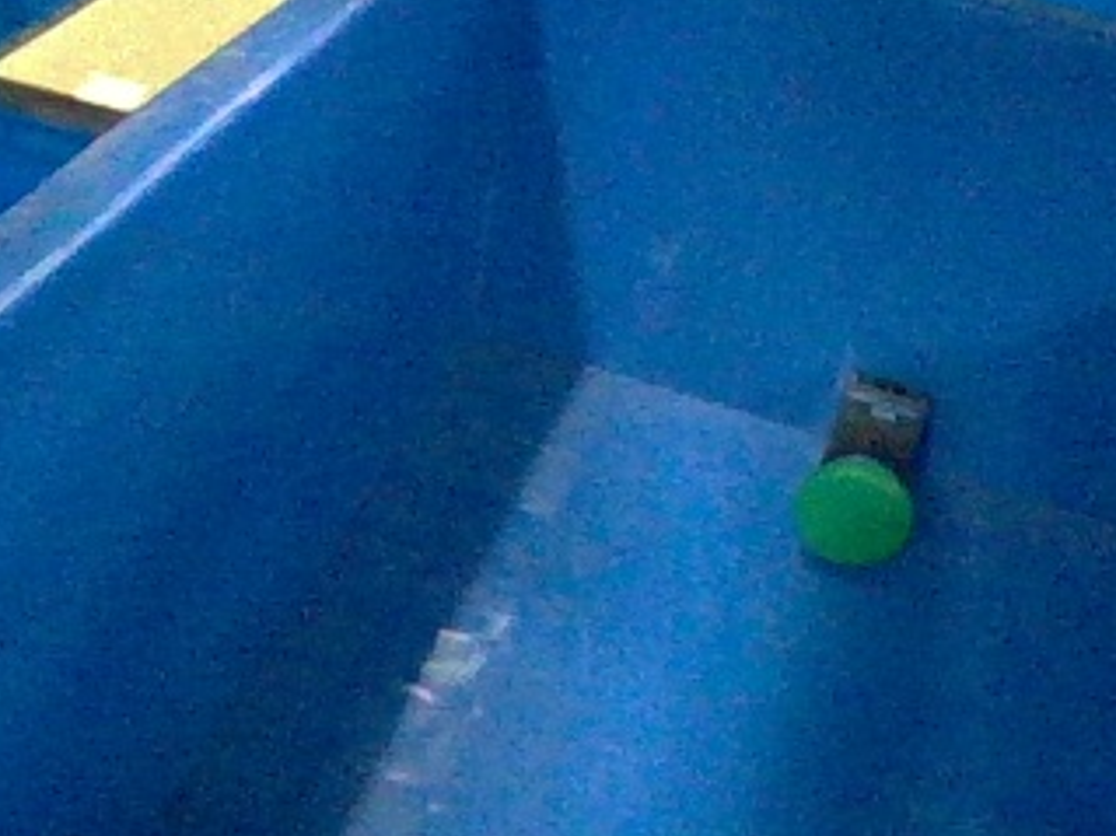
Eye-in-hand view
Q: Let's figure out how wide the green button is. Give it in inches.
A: The span of the green button from edge to edge is 1.4 in.
